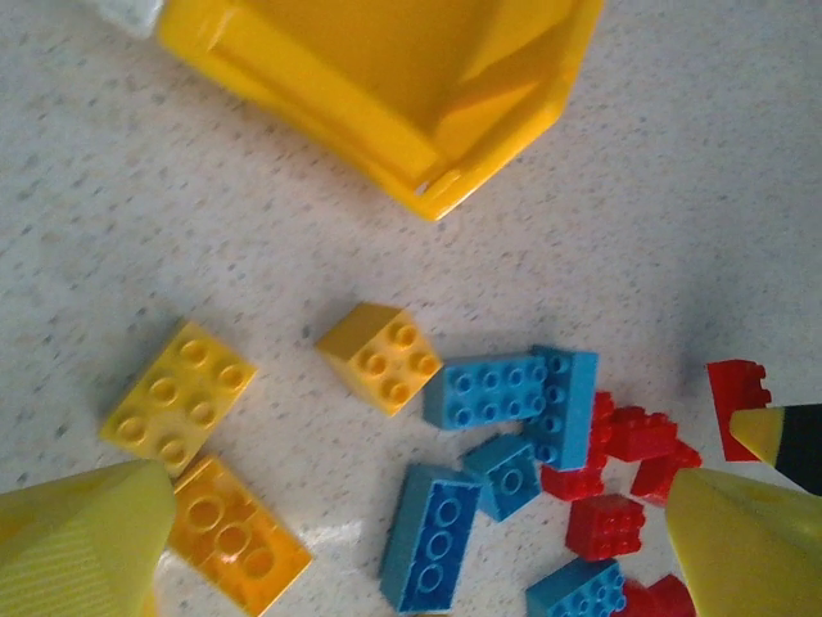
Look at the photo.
The gap between the jaw tips and the yellow-orange bin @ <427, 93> is about 0.196 metres.
Along the tool axis, the yellow square brick @ <378, 350> sits beyond the tool tip by 0.098 metres.
Seen from the wrist camera, the yellow square brick @ <378, 350> is offset from the fingertips by 0.016 metres left.
